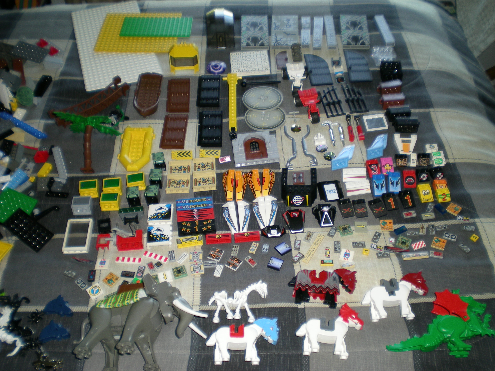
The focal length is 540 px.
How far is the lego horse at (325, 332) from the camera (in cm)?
60.9
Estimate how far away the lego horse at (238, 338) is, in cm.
60.1
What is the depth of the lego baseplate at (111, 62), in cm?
98.8
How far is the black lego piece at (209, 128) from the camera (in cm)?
83.2
